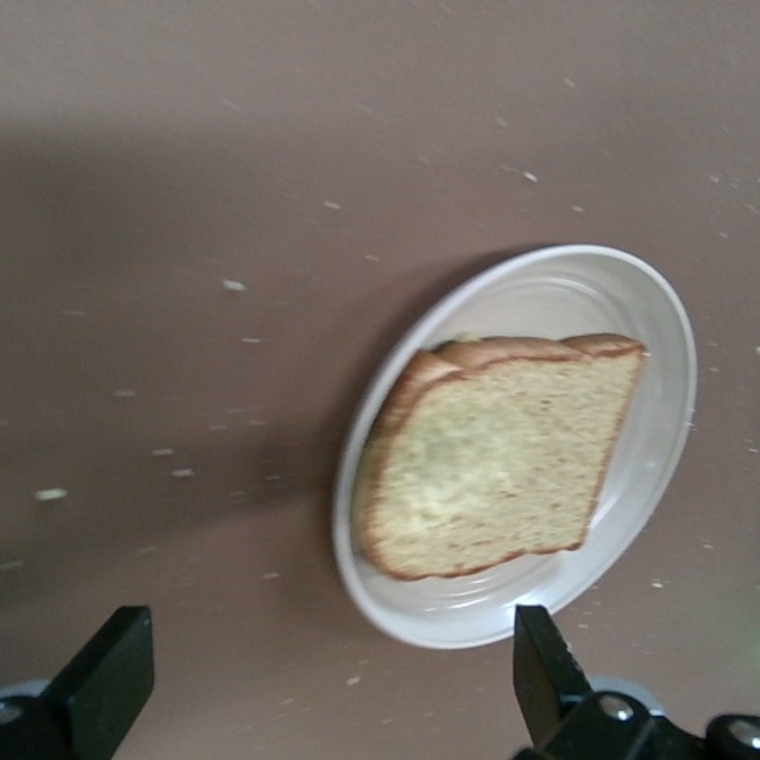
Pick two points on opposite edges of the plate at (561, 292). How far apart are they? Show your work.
Actual size ~ 19.9 cm
Opposite edges: (384, 631), (641, 260)
Size in the image = sqrt((641 - 384)**2 + (631 - 260)**2) = 451 px
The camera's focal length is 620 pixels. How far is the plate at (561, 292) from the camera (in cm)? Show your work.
Distance = focal length * actual size / size in the image = 620 * 19.9 / 451 = 27.4 cm
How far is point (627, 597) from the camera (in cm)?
40.9
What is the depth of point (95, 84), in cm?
17.1
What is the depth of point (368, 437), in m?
0.240
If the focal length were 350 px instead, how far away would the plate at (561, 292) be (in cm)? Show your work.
Distance = focal length * actual size / size in the image = 350 * 19.9 / 451 = 15.4 cm
